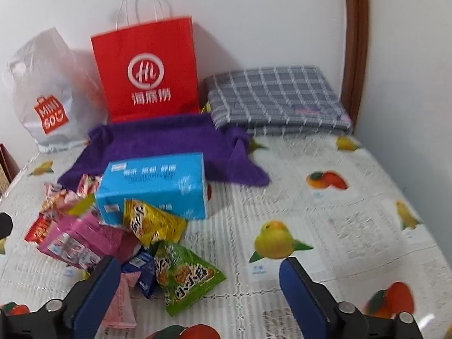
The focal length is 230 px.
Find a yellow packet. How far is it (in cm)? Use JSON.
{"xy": [151, 225], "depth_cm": 28.1}
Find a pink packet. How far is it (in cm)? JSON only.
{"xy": [78, 242], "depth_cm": 23.9}
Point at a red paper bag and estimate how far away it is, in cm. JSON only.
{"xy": [149, 72], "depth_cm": 46.6}
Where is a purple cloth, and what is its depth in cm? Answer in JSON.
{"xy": [165, 144], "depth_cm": 49.6}
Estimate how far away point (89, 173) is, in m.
0.39
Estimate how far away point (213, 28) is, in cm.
49.3
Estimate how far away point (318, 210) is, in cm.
31.6
